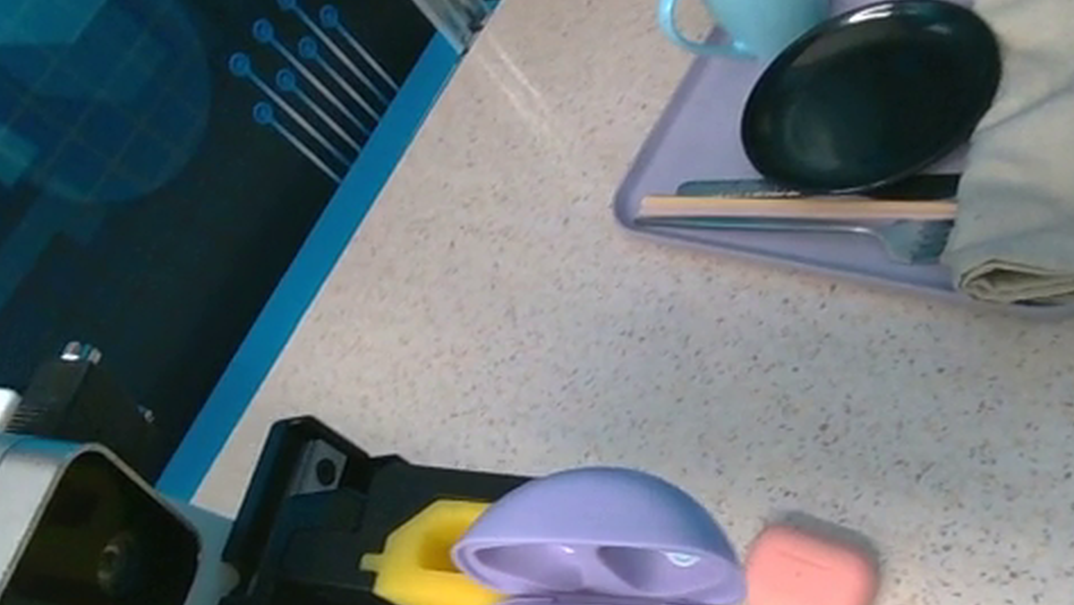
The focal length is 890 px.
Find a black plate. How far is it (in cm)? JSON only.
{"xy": [873, 96], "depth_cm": 52.4}
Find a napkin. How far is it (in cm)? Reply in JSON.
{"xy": [1059, 209], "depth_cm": 40.6}
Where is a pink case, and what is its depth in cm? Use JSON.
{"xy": [812, 583], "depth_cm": 39.4}
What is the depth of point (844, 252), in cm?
49.3
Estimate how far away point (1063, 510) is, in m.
0.376
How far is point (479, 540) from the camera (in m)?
0.137
